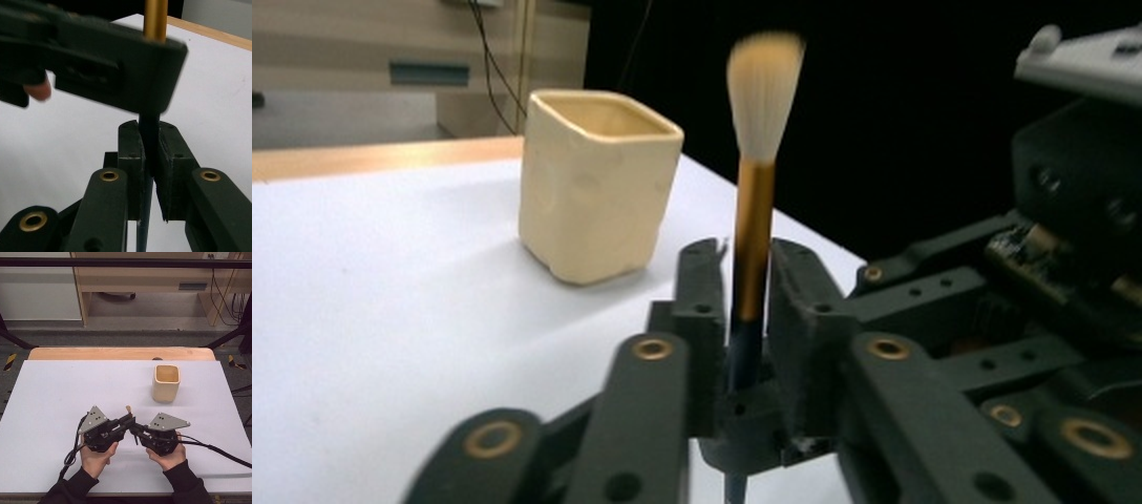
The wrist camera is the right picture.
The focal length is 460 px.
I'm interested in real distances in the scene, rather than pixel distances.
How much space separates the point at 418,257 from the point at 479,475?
0.941 ft

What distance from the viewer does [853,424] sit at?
0.072m

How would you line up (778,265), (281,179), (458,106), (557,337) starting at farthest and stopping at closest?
(458,106)
(281,179)
(557,337)
(778,265)

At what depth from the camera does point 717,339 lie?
0.078 meters

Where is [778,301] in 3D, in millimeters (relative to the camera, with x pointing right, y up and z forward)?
(16, -10, 90)

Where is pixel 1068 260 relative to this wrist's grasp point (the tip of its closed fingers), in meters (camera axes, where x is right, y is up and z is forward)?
(0.095, 0.005, 0.014)

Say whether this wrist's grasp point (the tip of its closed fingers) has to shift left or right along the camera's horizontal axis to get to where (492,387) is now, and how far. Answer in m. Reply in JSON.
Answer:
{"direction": "left", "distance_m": 0.112}

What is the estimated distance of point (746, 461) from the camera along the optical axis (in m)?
0.110

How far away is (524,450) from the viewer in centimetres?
5.5

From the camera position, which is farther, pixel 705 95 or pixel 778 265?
pixel 705 95

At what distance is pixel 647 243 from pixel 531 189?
0.084 meters

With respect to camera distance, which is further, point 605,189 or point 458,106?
point 458,106

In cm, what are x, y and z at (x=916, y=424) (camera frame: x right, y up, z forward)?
(2.7, -2.1, 5.5)

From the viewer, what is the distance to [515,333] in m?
0.261

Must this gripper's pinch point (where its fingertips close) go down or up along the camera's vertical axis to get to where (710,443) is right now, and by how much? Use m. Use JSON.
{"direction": "down", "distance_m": 0.038}

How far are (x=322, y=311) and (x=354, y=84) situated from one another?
1.278 metres

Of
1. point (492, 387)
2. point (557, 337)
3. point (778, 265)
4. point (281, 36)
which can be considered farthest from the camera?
point (281, 36)

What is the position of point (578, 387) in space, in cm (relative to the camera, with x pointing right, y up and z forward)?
(-6.3, -7.2, 24.1)

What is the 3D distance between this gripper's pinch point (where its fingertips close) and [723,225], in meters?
0.334

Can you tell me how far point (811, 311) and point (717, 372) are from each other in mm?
20

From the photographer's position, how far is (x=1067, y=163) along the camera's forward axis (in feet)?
0.401

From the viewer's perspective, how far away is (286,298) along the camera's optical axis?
0.238 metres

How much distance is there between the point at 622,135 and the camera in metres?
0.336

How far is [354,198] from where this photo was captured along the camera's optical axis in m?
0.326

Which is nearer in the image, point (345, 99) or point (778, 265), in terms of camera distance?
point (778, 265)

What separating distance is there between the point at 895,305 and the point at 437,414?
201 mm

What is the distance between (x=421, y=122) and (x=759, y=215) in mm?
2153
